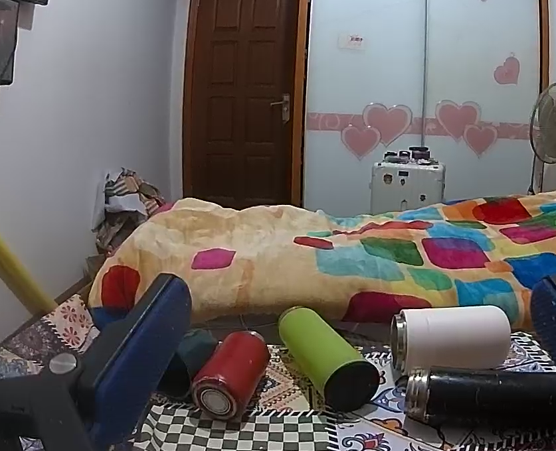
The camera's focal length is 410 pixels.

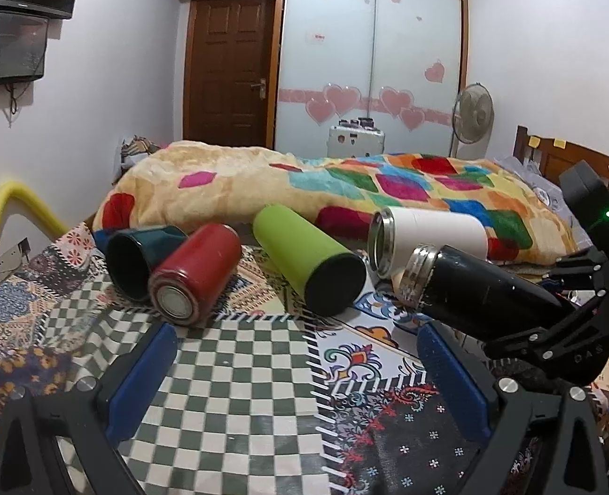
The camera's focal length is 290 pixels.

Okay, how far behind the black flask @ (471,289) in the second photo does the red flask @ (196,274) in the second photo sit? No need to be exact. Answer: 36 millimetres
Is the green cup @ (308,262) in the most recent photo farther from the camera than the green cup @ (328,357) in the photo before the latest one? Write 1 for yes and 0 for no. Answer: 0
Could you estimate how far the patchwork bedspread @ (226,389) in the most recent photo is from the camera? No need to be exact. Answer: 182 millimetres
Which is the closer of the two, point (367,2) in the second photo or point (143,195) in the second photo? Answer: point (143,195) in the second photo
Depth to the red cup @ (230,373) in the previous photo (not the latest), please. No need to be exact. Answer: 406 millimetres
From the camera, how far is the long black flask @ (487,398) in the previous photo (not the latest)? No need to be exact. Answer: 327 millimetres
